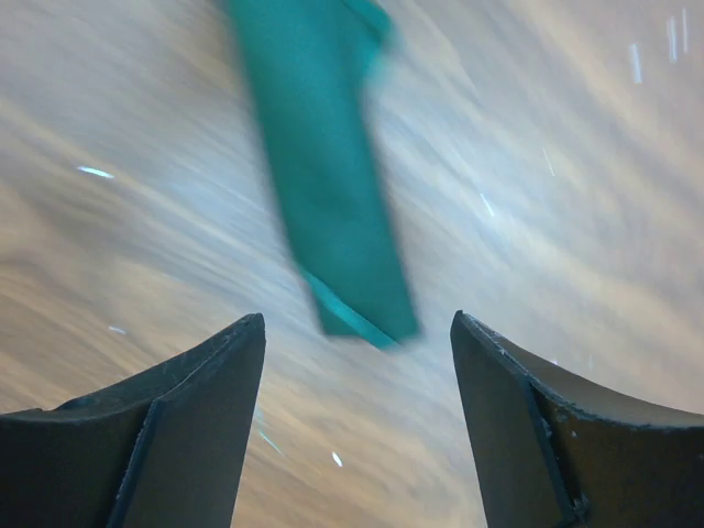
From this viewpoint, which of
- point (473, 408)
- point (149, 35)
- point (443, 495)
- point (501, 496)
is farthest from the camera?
point (443, 495)

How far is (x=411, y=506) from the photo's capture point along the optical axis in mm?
273

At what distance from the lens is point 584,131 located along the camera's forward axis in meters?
0.219

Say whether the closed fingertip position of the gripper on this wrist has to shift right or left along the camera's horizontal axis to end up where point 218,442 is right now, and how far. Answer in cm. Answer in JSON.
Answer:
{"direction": "left", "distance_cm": 3.2}

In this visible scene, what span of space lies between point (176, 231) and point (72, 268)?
65 mm

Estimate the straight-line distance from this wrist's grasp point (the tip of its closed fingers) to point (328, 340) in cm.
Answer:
10.2

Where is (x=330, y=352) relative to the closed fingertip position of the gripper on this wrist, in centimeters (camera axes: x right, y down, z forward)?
(-1.6, 2.9, 10.0)

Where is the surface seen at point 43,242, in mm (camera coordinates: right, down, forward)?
(-176, -16, 237)

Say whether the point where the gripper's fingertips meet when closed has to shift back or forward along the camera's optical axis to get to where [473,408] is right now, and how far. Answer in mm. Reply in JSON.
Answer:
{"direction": "back", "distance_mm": 27}

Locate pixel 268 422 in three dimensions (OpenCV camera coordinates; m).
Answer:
(-0.056, 0.092, 0.260)

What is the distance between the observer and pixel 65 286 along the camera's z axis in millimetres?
242

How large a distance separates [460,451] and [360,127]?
0.198 m

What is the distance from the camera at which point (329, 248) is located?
0.235m

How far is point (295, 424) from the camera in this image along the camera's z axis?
0.854ft

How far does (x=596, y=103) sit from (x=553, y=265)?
8.5 cm

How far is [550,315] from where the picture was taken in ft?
0.794

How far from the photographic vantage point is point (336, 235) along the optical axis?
0.766 feet

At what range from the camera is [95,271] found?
0.240 metres

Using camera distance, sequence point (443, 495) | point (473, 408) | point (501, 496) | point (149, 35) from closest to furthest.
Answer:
1. point (501, 496)
2. point (473, 408)
3. point (149, 35)
4. point (443, 495)

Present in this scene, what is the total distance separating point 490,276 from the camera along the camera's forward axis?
23.8cm

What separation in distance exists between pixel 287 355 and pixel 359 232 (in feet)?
0.272

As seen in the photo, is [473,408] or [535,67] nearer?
[473,408]

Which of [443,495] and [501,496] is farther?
[443,495]

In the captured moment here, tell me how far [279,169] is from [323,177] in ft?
0.076

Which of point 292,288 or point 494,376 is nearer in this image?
point 494,376

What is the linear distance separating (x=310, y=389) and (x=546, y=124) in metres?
0.194

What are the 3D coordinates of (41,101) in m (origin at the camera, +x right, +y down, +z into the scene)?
(-0.165, -0.087, 0.220)
